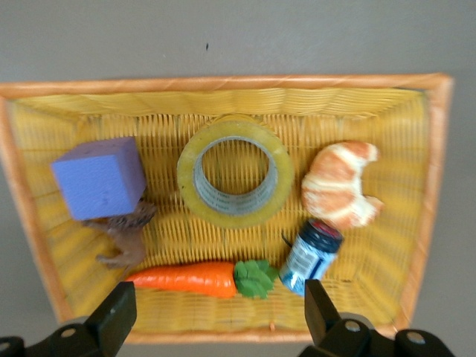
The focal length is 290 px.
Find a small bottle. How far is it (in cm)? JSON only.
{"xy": [317, 242], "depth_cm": 31.1}
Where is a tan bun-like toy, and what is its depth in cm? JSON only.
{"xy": [332, 197], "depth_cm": 28.6}
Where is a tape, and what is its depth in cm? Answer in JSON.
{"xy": [225, 210], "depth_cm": 29.7}
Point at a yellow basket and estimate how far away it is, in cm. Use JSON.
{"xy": [397, 113], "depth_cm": 27.4}
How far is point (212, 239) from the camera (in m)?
0.358
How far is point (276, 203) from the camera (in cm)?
28.8
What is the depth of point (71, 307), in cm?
32.0
